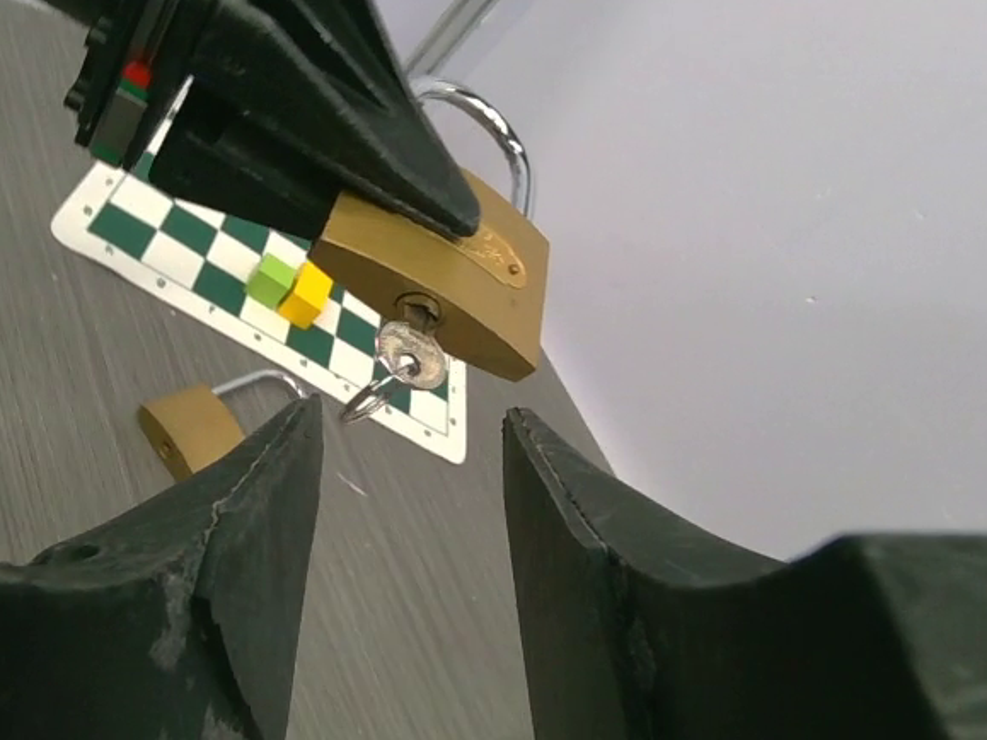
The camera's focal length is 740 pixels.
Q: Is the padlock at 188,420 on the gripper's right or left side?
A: left
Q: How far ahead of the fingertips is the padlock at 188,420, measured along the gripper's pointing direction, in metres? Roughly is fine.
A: around 0.14 m
